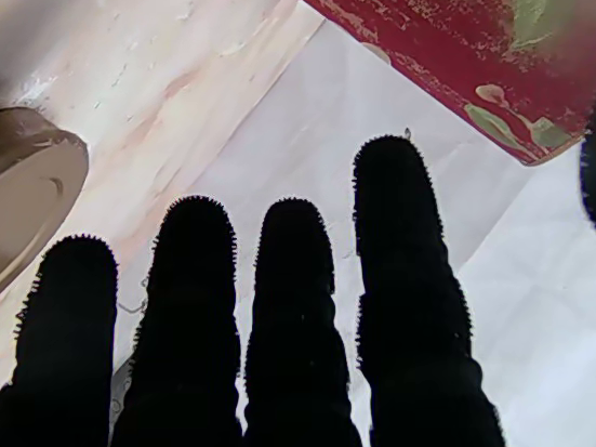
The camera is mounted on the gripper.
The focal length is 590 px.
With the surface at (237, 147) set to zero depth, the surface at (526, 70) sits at -31 centimeters.
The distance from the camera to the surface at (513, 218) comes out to 55 centimeters.
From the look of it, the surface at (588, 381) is 52 centimeters from the camera.
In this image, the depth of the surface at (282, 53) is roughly 49 centimeters.
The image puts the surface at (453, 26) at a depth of 25 centimeters.
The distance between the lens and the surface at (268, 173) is 55 centimeters.
